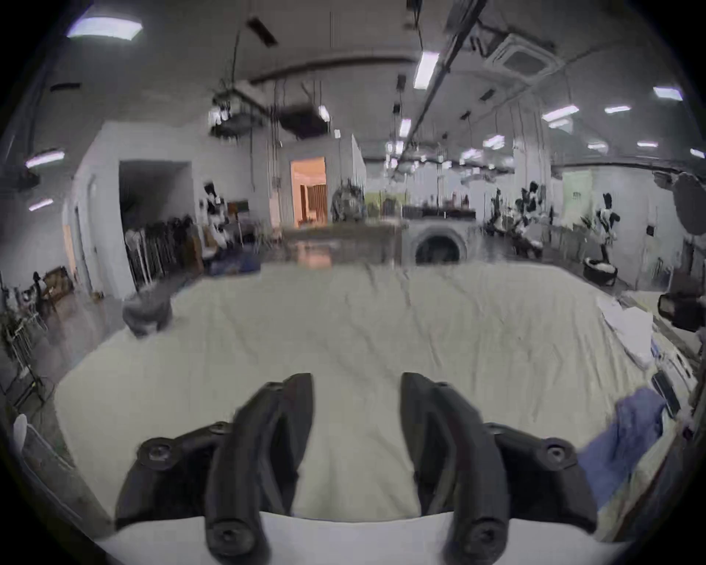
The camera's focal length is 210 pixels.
Operator: So which is further, the spot at <318, 137> or the spot at <346, 249>?
Robot: the spot at <318, 137>
Operator: I'd like the distance from the camera to the spot at <525, 206>. Measure in centimeters.
Robot: 320 cm
Operator: depth from camera for the spot at <245, 188>
Measure in centimeters.
Robot: 530 cm
Operator: I'm trying to figure out if the spot at <438, 241> or the spot at <219, 139> is closer to the camera. Which?
Robot: the spot at <438, 241>
Operator: From the camera, how far is the spot at <506, 219>, in centimeters?
Robot: 534 cm
Operator: how far apart the spot at <318, 137> and the spot at <346, 249>
Measure in centimeters.
Robot: 580 cm
